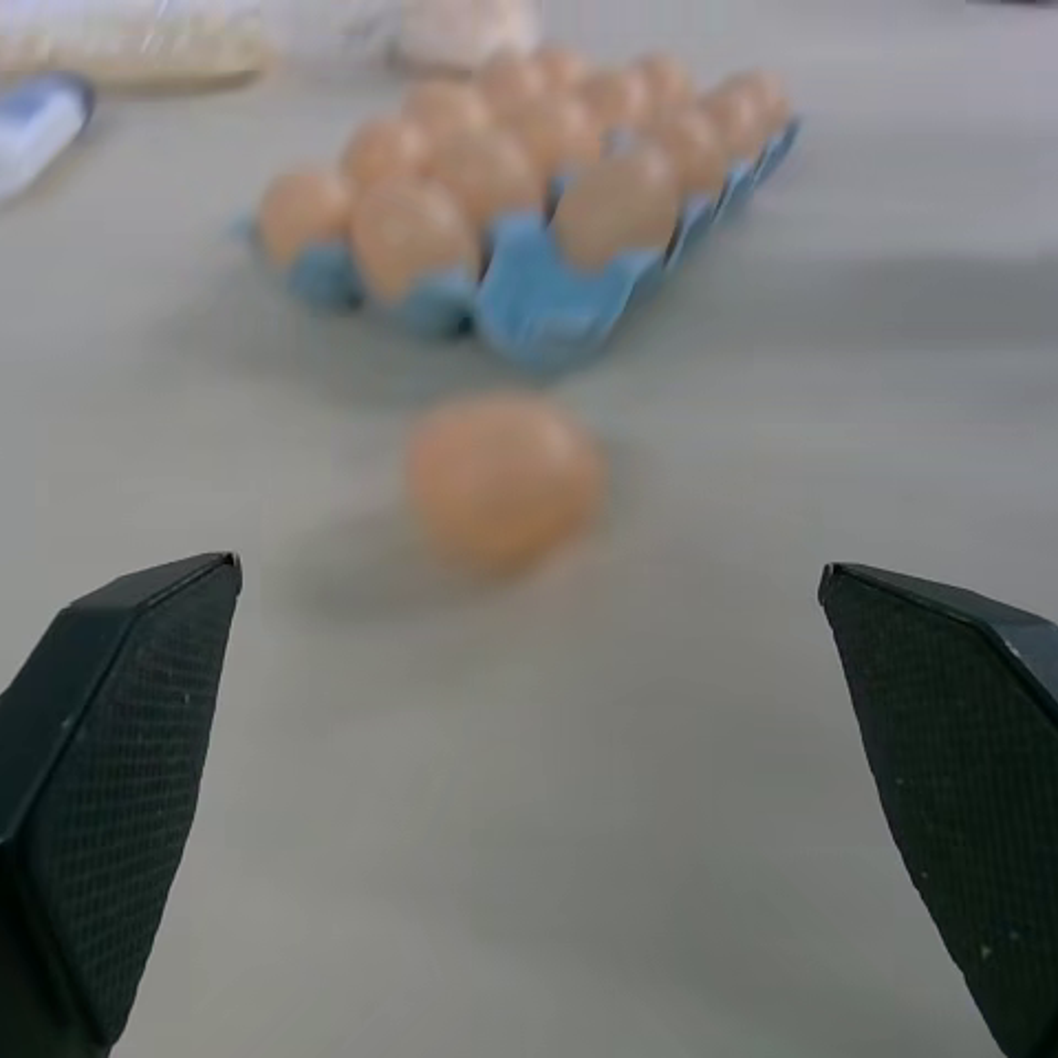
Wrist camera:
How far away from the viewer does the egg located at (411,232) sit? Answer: About 26.9 cm.
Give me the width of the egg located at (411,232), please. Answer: About 3.9 cm.
